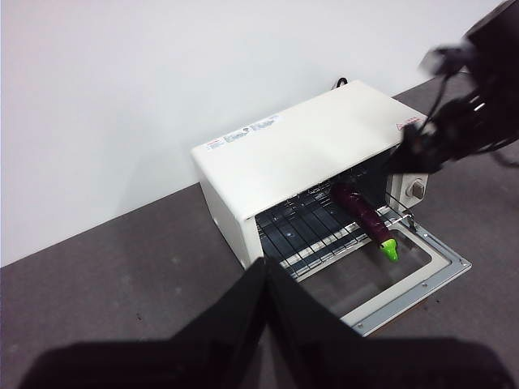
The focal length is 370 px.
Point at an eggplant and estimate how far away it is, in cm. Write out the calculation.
Pixel: (345, 194)
Opposite edges: (361, 226), (375, 212)
Span in pixels = sqrt((375 - 361)^2 + (226 - 212)^2) = 20 px
Physical span ≈ 3.3 cm
Distance = focal length * physical span / span in pixels = 370 * 3.3 / 20 = 61.0 cm
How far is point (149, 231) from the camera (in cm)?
80.3
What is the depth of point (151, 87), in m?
0.724
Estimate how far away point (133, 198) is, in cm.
85.0
